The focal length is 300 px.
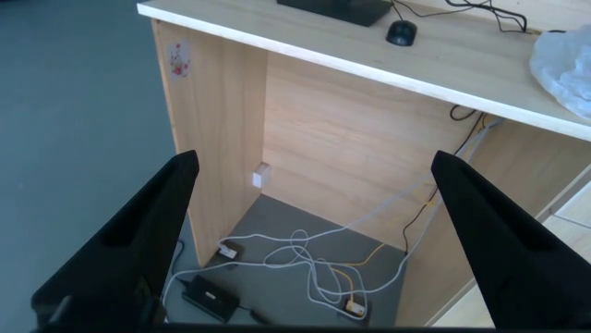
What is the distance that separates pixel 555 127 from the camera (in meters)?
0.386

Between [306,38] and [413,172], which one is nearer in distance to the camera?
[306,38]

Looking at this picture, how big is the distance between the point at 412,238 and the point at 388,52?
0.877 metres

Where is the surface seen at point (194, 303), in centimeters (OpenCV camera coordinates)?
(-33.0, 42.7, 96.8)

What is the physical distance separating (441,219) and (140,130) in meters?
1.441

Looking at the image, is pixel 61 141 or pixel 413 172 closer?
pixel 413 172

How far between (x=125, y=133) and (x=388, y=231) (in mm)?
1351

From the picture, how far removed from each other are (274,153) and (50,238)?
0.882 meters

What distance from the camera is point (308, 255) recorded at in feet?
3.850

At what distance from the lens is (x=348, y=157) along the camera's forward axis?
107.5cm

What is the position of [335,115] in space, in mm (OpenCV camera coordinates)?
(127, -183, 990)

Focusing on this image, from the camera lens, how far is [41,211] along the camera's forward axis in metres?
1.167

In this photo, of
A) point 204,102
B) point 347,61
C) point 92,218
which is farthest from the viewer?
point 92,218

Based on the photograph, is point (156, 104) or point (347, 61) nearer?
point (347, 61)

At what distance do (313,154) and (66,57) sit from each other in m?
1.981

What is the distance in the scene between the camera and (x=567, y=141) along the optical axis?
1.607 ft

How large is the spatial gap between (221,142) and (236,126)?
0.080 metres

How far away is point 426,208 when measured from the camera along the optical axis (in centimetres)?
107.6

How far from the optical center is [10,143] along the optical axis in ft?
4.631

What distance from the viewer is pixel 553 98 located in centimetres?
43.2

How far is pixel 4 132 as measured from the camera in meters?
1.466

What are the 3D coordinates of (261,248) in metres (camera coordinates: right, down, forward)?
(-0.136, 0.299, 1.172)

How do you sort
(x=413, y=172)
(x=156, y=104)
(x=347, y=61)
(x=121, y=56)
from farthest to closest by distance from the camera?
(x=121, y=56) > (x=156, y=104) > (x=413, y=172) > (x=347, y=61)
